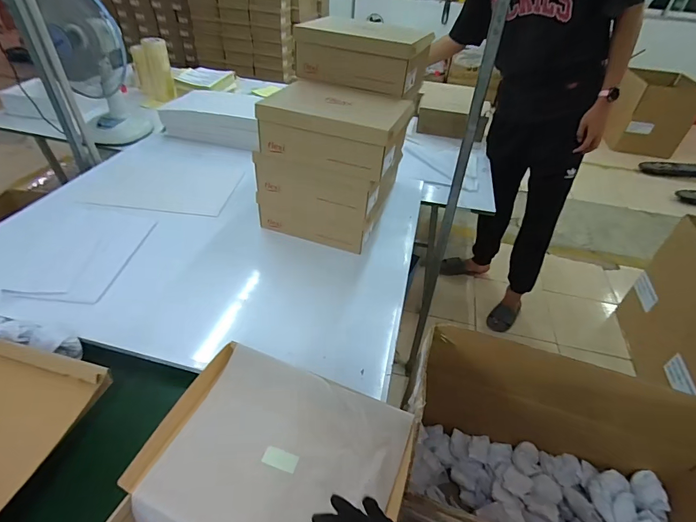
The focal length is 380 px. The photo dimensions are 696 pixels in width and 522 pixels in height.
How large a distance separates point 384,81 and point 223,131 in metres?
1.091

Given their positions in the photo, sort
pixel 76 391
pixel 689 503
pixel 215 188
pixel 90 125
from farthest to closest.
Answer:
pixel 215 188
pixel 90 125
pixel 689 503
pixel 76 391

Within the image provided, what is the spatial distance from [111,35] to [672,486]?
233.5cm

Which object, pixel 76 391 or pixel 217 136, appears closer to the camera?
pixel 76 391

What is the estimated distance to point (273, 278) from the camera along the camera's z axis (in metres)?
1.036

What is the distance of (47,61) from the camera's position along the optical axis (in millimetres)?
1220

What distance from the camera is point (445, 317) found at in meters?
2.201

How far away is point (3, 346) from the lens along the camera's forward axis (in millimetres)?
733

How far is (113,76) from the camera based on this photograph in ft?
5.419

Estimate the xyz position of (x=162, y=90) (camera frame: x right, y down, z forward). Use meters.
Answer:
(-1.047, -0.960, 2.116)

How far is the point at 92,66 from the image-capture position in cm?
157.2

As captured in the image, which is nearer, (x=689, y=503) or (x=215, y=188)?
(x=689, y=503)

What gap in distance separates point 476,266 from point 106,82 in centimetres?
213.5

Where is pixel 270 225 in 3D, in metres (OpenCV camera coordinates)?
(-0.237, -0.108, 1.151)

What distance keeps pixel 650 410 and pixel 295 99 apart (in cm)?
109.9

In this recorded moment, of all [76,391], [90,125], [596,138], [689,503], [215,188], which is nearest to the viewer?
[76,391]

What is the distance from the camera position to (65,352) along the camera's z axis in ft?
2.579

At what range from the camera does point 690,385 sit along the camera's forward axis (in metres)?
1.440

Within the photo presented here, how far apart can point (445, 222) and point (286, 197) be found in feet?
1.671

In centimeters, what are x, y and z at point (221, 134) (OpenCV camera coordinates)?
(-62.9, -62.8, 187.1)

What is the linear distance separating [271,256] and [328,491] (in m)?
0.677

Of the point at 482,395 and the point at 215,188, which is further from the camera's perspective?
the point at 215,188

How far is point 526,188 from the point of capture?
6.026 ft
